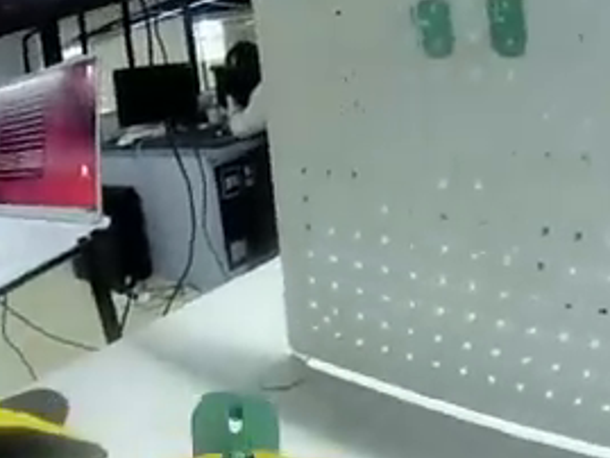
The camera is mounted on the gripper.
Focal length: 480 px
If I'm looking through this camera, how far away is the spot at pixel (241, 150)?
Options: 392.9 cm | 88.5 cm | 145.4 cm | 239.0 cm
239.0 cm
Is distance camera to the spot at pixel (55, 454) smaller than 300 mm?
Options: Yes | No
Yes
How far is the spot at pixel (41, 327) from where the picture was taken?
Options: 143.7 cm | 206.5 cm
206.5 cm
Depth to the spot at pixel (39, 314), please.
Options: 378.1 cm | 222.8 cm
222.8 cm
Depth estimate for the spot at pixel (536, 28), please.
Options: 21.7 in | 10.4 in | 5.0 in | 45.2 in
10.4 in
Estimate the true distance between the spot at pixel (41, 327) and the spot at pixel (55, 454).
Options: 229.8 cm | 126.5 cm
229.8 cm
